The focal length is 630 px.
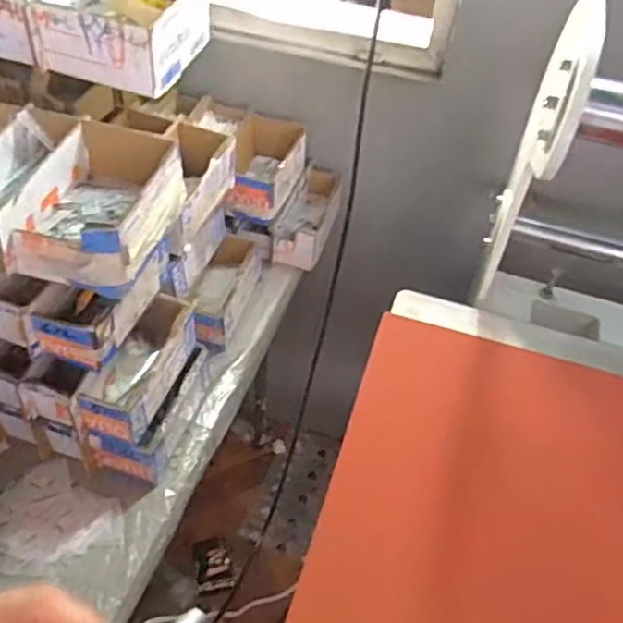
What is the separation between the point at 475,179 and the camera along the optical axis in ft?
3.134

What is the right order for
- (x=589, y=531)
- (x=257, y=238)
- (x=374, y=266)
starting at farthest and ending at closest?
(x=374, y=266)
(x=257, y=238)
(x=589, y=531)

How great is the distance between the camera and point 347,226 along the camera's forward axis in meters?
1.042

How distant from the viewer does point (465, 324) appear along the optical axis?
30.79 inches

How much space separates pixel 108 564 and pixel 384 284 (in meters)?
0.621

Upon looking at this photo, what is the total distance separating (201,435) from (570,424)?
1.400 ft

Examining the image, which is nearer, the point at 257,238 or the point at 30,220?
the point at 30,220

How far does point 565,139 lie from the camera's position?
1.610ft

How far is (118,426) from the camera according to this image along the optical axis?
65.9 centimetres

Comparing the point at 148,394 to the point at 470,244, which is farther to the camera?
the point at 470,244

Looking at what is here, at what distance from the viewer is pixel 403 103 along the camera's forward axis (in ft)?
3.001

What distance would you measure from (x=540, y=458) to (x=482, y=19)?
0.570 metres

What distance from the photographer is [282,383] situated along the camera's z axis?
1.424m

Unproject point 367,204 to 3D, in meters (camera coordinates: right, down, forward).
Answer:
(0.090, -0.172, 1.012)

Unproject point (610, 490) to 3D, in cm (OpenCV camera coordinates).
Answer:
(28.2, 16.8, 59.0)

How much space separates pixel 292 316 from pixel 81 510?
2.360ft

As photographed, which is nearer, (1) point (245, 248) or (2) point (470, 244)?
(1) point (245, 248)

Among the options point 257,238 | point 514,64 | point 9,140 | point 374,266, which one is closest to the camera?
point 9,140

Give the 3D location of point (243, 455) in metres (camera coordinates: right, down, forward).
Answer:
(-0.175, 0.371, 1.618)

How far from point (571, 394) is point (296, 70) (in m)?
0.612

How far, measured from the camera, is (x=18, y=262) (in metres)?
0.583

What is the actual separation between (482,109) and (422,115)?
0.275 ft

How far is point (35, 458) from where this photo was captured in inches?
29.51
